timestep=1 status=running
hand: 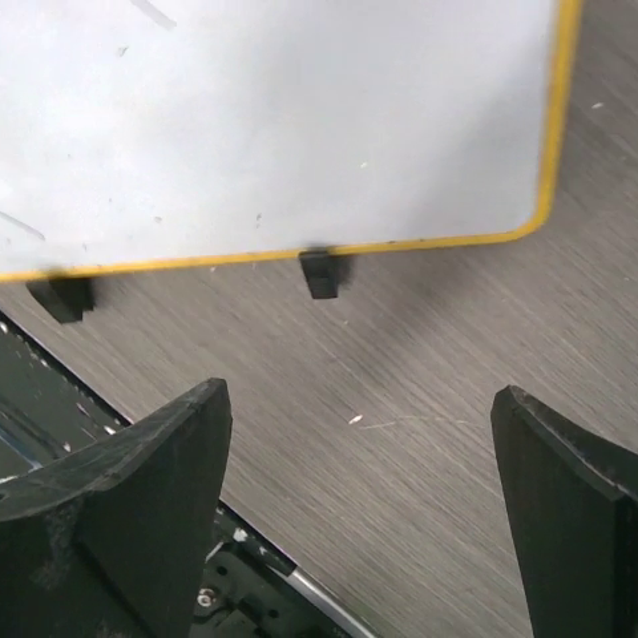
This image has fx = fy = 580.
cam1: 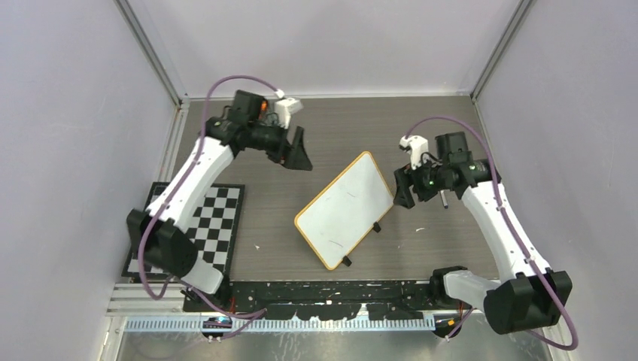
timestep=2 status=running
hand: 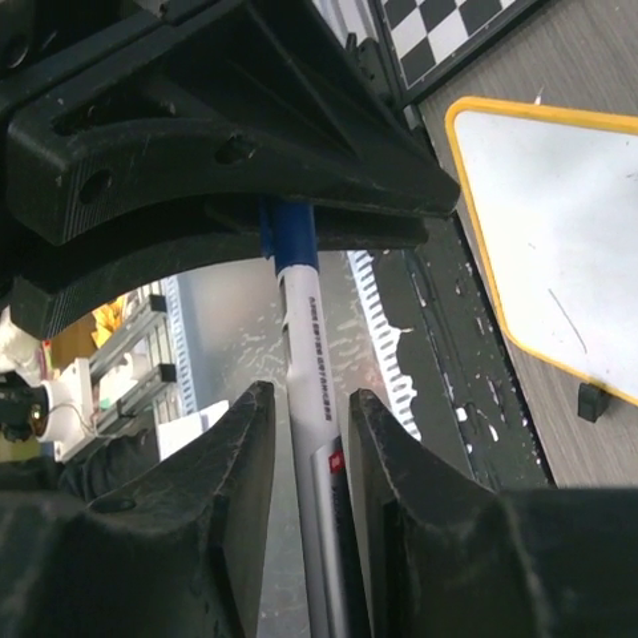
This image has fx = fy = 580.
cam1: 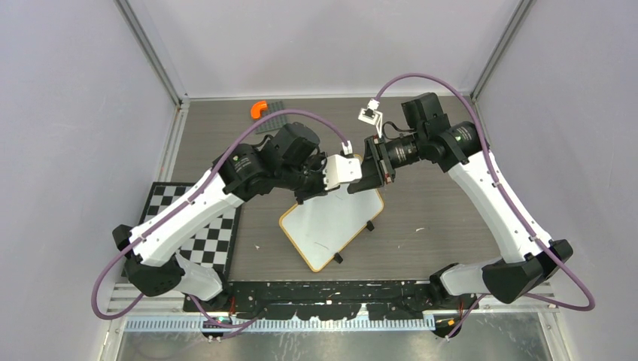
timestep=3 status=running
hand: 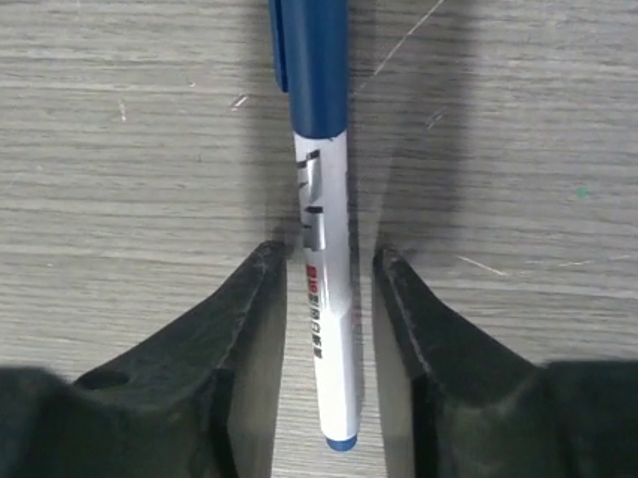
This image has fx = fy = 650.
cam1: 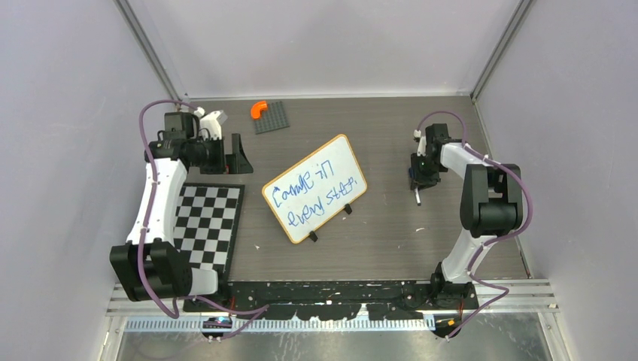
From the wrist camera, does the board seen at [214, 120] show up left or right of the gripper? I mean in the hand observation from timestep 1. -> Pretty sure it's left.
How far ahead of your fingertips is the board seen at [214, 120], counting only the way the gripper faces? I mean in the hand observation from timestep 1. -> The board seen at [214, 120]: 10.1 cm.
